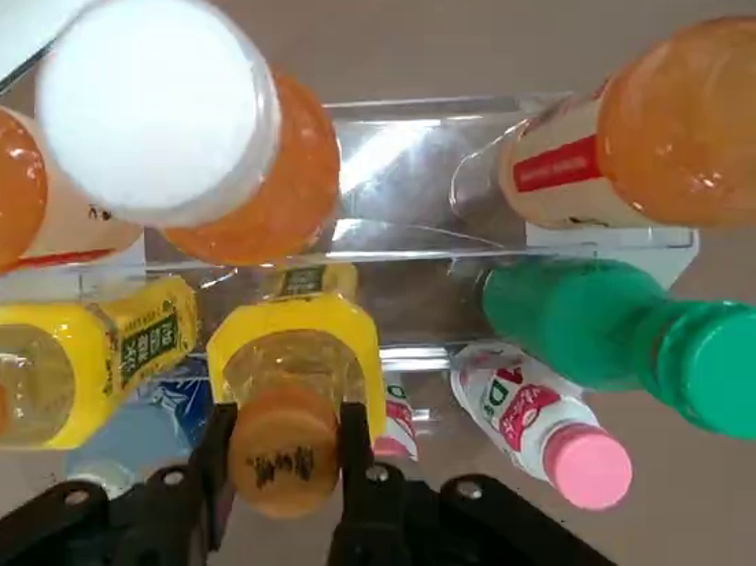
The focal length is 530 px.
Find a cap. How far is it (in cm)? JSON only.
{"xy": [159, 107], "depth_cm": 8.5}
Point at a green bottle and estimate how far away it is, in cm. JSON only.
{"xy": [596, 318], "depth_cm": 23.5}
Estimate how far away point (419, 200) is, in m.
0.278
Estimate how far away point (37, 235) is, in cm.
18.2
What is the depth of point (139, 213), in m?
0.091
